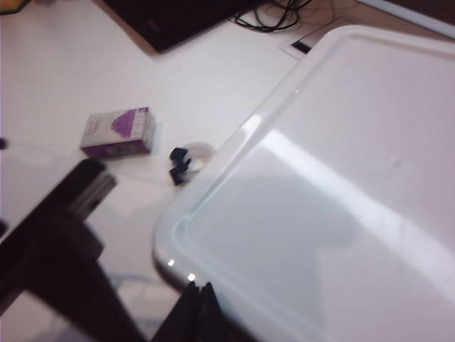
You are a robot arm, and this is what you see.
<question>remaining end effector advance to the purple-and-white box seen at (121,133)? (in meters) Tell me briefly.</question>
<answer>Around 0.267 m to go.</answer>
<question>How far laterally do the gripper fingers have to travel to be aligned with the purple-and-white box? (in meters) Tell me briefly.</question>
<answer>Probably 0.121 m left.</answer>
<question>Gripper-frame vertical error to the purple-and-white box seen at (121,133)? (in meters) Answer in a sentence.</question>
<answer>The gripper should go 0.074 m down.</answer>
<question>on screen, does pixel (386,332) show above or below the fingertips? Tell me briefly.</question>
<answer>In the image, pixel (386,332) is below the fingertips.</answer>
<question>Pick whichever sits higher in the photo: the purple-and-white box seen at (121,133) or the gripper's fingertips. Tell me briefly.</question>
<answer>The purple-and-white box seen at (121,133) is higher in the photo.</answer>
